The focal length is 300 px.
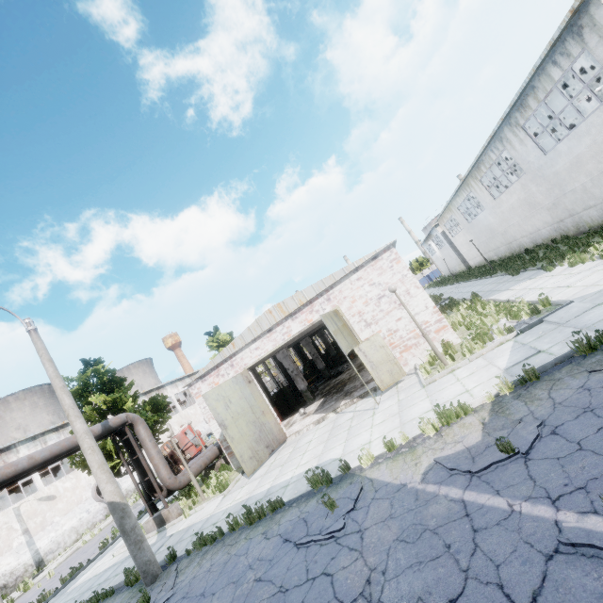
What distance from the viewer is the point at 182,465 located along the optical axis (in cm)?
2595

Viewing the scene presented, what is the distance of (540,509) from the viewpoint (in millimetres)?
3711

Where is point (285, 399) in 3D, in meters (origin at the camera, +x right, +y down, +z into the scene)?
(-1.16, 6.87, 21.23)

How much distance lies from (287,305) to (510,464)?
10572 millimetres

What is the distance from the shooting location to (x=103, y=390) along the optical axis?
53.0 feet

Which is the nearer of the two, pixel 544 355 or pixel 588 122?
pixel 544 355

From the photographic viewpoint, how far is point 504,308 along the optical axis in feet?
37.3

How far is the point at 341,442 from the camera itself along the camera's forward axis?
9961 millimetres

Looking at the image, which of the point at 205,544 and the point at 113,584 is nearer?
the point at 205,544

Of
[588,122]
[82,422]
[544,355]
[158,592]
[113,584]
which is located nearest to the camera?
[544,355]

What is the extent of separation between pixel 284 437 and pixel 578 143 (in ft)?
64.4

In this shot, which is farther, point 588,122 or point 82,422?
point 588,122

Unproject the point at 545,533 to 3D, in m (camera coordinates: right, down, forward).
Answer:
(2.76, 2.62, 3.40)

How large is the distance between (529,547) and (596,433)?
2.03 m

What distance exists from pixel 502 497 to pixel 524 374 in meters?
3.41

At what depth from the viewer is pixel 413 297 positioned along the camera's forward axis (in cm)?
1295

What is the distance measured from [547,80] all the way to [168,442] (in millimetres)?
36892

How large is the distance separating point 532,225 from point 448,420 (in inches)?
844

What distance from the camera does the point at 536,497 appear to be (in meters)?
3.88

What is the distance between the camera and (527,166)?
59.9 ft

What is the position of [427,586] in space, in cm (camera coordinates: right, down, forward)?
(153, 346, 366)

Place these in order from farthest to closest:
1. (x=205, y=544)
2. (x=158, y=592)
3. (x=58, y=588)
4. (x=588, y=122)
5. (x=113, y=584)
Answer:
(x=58, y=588) → (x=588, y=122) → (x=113, y=584) → (x=205, y=544) → (x=158, y=592)

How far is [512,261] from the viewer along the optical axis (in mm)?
23188
